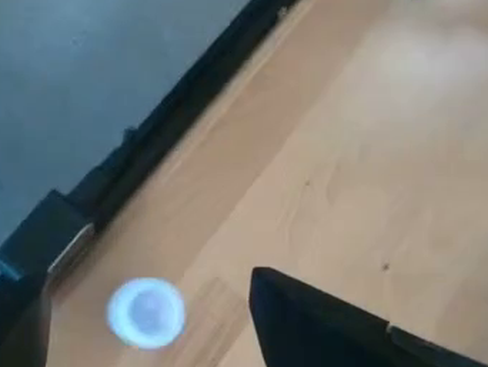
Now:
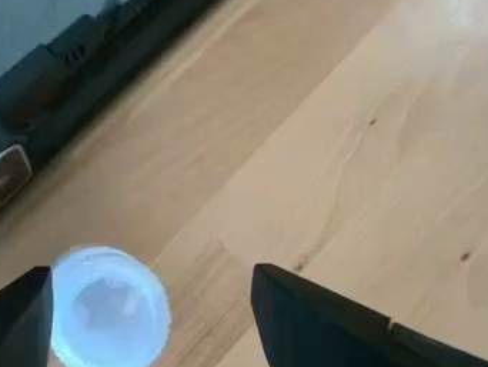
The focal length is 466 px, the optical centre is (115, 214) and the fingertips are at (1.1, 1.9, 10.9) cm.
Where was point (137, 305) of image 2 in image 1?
[166, 305]
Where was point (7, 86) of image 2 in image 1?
[80, 192]
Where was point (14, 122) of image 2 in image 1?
[87, 212]
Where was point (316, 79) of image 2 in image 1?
[265, 161]
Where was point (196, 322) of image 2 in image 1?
[206, 327]
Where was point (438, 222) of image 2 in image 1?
[363, 245]
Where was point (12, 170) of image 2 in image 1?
[86, 239]
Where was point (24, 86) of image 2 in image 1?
[89, 191]
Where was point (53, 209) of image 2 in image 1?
[107, 260]
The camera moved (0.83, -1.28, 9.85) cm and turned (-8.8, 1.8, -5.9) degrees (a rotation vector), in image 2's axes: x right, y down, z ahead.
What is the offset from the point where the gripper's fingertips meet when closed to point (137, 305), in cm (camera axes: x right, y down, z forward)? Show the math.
Match in image 1: (166, 305)
Lens distortion: small
With the camera's turn undone = (166, 305) rotated by (8.8, -1.8, 5.9) degrees = (145, 236)
Shift in y = 236 - 305 = -69 px
Pixels from centre = 236 - 214 = 22 px
Depth = (focal length * move down - pixels from centre * move ahead) / shift = (466 * (-1.28) - 22 * 9.85) / (-69) = (-596.48 - 216.7) / (-69) = -813.18 / (-69) = 11.8 cm
Right of the camera = (x - centre x) * depth / focal length = (137 - 115) * 11.8 / 466 = 0.6 cm
Down from the camera = (y - centre y) * depth / focal length = (305 - 214) * 11.8 / 466 = 2.3 cm
Offset = (right, down, depth) - fingertips = (0.6, 2.3, 11.8) - (1.1, 1.9, 10.9) = (-0.5, 0.4, 0.9) cm
Is that point where the fingertips would close? maybe
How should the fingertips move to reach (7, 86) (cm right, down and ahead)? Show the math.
Match in image 1: (80, 192)
Lens distortion: small
With the camera's turn undone = (80, 192) rotated by (8.8, -1.8, 5.9) degrees = (71, 115)
Shift in x = 71 - 7 = 64 px
Pixels from centre = 71 - 115 = -44 px
Depth = (focal length * move right - pixels from centre * move ahead) / shift = (466 * 0.83 - (-44) * 9.85) / 64 = (386.78 - (-433.4)) / 64 = 820.18 / 64 = 12.8 cm
Right of the camera = (x - centre x) * depth / focal length = (7 - 115) * 12.8 / 466 = -3.0 cm
Down from the camera = (y - centre y) * depth / focal length = (86 - 214) * 12.8 / 466 = -3.5 cm
Offset = (right, down, depth) - fingertips = (-3.0, -3.5, 12.8) - (1.1, 1.9, 10.9) = (-4.1, -5.4, 1.9) cm
Is that point where the fingertips would close? no
